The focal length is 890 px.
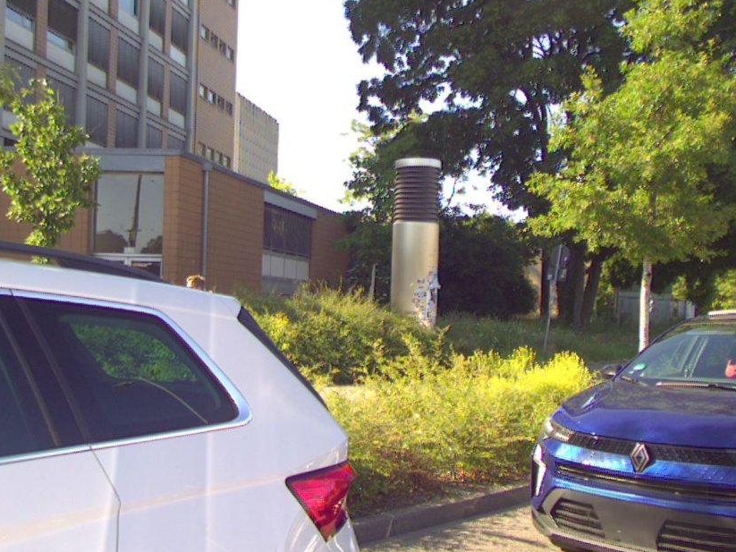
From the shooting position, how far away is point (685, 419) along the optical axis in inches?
198

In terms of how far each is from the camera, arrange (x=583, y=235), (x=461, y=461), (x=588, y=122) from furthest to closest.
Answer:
(x=583, y=235) > (x=588, y=122) > (x=461, y=461)

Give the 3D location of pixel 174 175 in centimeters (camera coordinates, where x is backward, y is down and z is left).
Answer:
(-2257, -250, 500)

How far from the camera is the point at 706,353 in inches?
286

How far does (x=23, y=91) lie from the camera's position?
4808 mm

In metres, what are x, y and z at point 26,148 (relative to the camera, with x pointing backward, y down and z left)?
(-16.51, -2.38, 6.61)

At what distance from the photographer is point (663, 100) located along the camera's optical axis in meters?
11.8

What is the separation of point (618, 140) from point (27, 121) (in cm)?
1062

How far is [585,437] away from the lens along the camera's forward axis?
518 cm

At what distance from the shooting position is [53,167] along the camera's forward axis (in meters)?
16.7

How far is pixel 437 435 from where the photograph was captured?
7284mm

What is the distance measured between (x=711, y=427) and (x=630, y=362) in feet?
5.18

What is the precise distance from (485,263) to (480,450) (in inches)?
1379

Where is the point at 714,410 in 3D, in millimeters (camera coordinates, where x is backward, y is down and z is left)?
(-5031, 694, -1807)

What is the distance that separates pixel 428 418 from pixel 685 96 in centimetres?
663

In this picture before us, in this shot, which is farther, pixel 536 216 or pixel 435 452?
pixel 536 216

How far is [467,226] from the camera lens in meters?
45.6

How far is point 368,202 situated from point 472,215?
25.0m

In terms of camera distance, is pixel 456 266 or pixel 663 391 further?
pixel 456 266

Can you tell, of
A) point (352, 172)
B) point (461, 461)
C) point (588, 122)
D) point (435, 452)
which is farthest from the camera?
point (352, 172)

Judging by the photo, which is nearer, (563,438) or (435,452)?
(563,438)

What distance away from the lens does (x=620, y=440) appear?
202 inches

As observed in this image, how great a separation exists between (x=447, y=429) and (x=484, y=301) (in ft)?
119
